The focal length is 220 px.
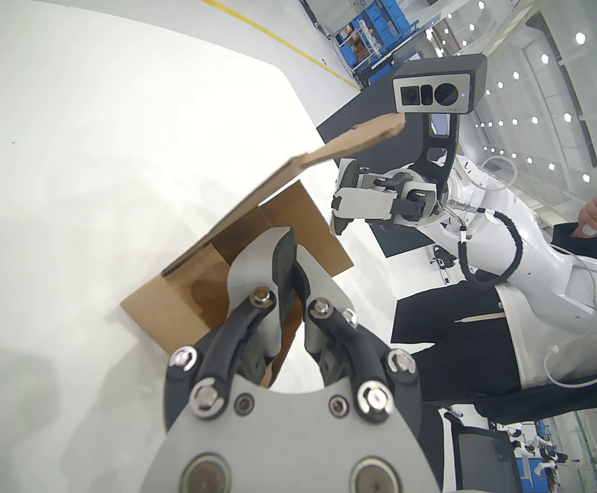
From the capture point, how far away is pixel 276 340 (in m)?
0.091

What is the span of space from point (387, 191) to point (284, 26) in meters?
4.002

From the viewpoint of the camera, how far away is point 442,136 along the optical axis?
0.213 meters

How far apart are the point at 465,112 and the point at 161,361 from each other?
294mm

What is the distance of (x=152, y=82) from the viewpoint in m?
0.223

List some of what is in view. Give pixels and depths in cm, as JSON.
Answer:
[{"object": "carton", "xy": [305, 218], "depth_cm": 15.5}]

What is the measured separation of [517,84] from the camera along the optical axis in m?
4.649

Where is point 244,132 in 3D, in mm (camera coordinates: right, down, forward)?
(-67, -166, 311)

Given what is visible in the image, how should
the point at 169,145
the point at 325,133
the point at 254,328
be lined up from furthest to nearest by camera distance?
the point at 325,133, the point at 169,145, the point at 254,328

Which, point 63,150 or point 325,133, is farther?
point 325,133

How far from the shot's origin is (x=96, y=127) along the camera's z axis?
0.555 feet

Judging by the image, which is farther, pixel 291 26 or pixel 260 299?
pixel 291 26

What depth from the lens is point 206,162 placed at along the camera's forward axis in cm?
24.3

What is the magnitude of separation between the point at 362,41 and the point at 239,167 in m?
7.138

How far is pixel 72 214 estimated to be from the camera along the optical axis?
0.140m

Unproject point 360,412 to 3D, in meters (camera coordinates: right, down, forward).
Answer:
(0.017, 0.040, 0.054)

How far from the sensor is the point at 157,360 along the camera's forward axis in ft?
0.486

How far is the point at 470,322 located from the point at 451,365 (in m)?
0.140
